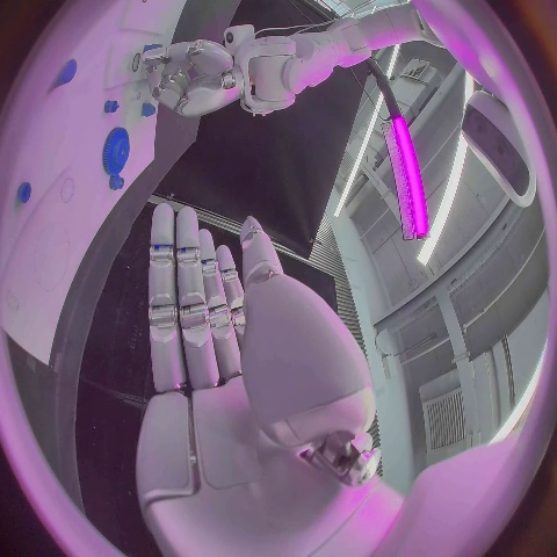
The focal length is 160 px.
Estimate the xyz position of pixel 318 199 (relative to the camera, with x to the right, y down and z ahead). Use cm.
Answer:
(41.7, -58.7, 134.2)

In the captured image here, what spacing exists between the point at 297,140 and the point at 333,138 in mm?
345

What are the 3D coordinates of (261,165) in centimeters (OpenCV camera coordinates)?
(-8.8, -68.9, 107.6)

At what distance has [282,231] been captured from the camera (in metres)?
1.389

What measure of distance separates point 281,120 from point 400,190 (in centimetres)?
94.6

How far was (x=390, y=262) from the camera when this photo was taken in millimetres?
2372

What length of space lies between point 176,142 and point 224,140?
0.663 metres

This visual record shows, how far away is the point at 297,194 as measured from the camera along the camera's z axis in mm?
1266

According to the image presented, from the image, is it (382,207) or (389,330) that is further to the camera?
(382,207)

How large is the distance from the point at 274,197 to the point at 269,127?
0.454 metres

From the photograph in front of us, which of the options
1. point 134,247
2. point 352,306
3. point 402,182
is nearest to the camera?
point 402,182

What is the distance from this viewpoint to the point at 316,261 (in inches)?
59.58

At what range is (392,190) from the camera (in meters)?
2.204

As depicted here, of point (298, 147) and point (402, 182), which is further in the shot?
point (298, 147)

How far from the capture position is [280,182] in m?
1.180

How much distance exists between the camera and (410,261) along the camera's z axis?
2067 mm

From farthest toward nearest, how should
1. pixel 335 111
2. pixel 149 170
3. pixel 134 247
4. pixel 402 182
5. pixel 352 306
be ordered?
pixel 352 306, pixel 335 111, pixel 134 247, pixel 402 182, pixel 149 170

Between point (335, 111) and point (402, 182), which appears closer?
point (402, 182)

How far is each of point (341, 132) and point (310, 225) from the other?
2.500 feet

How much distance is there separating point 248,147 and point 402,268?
9.084 ft

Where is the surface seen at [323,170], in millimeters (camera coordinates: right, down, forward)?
(438, -763, 1214)

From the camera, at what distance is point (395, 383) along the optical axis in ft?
5.283

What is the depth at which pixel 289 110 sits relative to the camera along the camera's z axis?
90.4 cm
